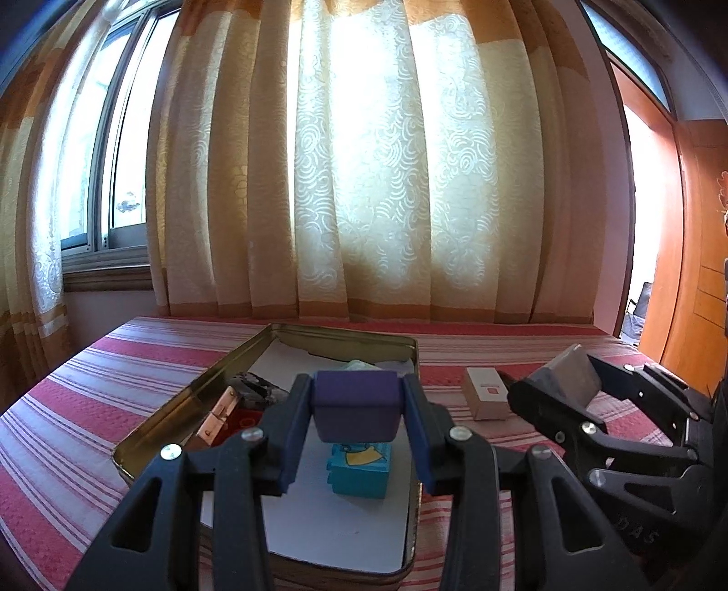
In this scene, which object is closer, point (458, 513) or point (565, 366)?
point (458, 513)

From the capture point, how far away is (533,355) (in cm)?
40.9

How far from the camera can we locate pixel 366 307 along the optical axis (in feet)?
1.773

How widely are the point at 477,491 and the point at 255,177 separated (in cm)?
49.5

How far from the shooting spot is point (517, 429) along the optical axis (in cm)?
23.8

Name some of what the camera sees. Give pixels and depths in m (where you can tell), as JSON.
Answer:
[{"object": "gold tin tray", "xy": [191, 405], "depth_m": 0.208}, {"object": "small white box", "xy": [485, 398], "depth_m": 0.257}, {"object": "grey-white charger", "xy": [571, 375], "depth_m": 0.112}, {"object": "striped cloth", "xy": [68, 409]}, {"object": "purple block", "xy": [355, 403], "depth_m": 0.106}, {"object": "teal block", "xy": [360, 468], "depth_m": 0.159}]

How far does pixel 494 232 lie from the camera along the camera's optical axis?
0.476m

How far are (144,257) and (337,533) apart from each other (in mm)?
690

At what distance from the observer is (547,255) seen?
498 millimetres

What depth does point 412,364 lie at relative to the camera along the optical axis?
0.339 m

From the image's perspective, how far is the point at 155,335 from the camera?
40.8 cm

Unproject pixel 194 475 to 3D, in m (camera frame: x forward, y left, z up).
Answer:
(0.061, 0.048, -0.049)

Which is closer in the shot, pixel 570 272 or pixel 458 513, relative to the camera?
pixel 458 513

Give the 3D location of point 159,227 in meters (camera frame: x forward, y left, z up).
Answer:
(0.447, 0.404, 0.172)

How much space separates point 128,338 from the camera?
15.04 inches

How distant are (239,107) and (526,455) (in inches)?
22.58

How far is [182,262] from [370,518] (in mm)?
530

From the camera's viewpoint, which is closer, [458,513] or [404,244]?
[458,513]
